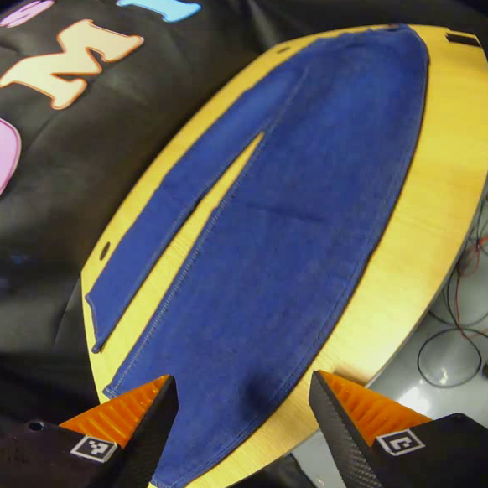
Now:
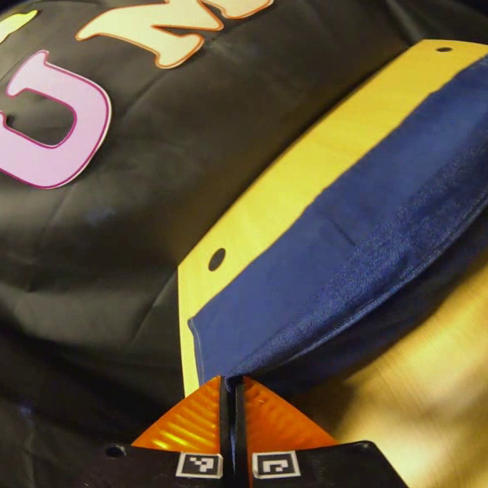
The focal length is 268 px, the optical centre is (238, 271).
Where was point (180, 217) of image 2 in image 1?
[75, 226]
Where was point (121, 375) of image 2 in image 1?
[51, 379]
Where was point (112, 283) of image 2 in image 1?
[30, 292]
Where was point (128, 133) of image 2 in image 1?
[32, 162]
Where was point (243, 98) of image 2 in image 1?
[113, 126]
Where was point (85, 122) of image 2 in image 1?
[2, 155]
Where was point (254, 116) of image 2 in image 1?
[122, 139]
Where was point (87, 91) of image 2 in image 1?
[4, 130]
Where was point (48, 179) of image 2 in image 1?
out of view
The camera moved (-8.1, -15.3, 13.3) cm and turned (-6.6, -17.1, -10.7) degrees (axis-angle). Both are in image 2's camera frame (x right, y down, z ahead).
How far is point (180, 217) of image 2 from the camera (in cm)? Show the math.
Same point in image 1: (75, 226)
Lens distortion: too large to triangulate
Depth by eye ≈ 61.5 cm
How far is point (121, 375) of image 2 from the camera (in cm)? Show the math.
Same point in image 1: (51, 379)
Lens distortion: too large to triangulate
Depth by eye ≈ 73.4 cm
